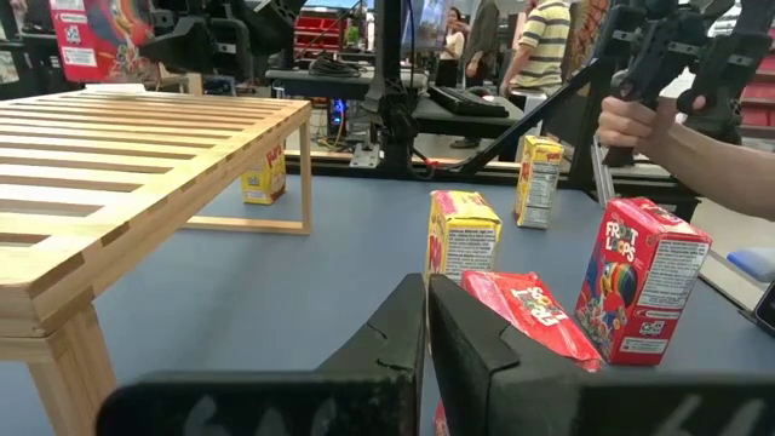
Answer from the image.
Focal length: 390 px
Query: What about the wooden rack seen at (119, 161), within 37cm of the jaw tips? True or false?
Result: True.
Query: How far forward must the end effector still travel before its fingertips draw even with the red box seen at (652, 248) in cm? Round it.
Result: 17cm.
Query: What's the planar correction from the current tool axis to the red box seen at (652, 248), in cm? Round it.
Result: 18cm right; 6cm down.
